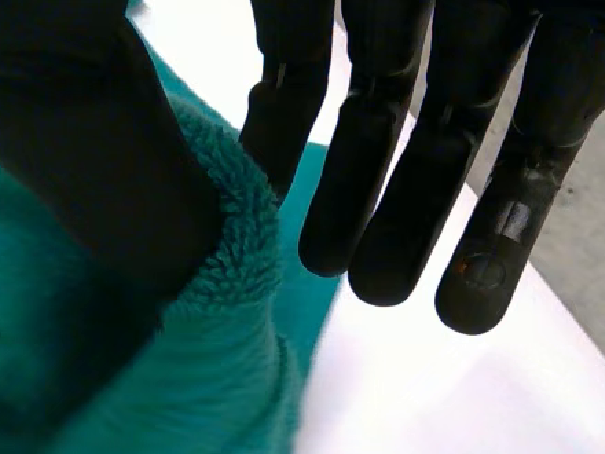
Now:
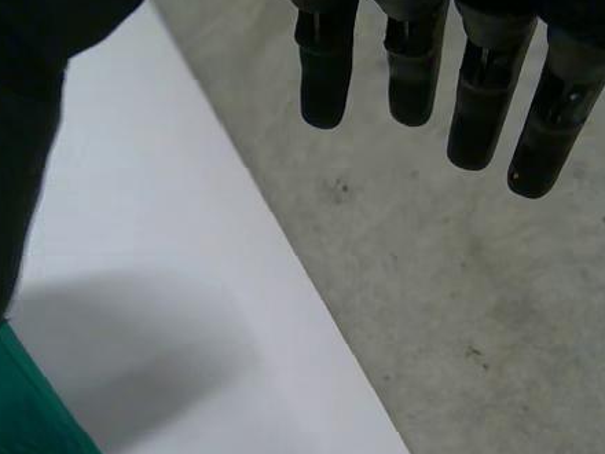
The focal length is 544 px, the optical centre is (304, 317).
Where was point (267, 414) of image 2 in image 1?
[545, 408]
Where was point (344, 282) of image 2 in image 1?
[578, 277]
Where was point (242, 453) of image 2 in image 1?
[537, 442]
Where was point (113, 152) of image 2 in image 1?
hidden
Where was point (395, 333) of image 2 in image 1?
out of view
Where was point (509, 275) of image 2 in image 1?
out of view
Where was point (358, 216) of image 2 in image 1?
[586, 214]
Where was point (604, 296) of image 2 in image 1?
out of view
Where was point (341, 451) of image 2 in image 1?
out of view
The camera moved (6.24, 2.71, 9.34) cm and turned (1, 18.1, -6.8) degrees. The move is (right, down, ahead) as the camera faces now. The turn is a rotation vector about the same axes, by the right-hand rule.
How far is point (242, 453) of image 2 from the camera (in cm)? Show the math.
Same point in image 1: (537, 442)
Lens distortion: small
With the camera's turn undone = (537, 442) rotated by (-1, -18.1, 6.8) degrees = (338, 458)
Shift in x = 338 − 242 = 96 px
Pixels from centre = 338 − 304 = 34 px
Depth = (focal length × move right − pixels from centre × move ahead) ÷ shift = (544 × 6.24 − 34 × 9.34) ÷ 96 = (3394.56 − 317.56) ÷ 96 = 3077 ÷ 96 = 32.1 cm
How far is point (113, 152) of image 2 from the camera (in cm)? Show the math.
Same point in image 1: hidden, so can't triangulate
Estimated depth ≈ 35.1 cm
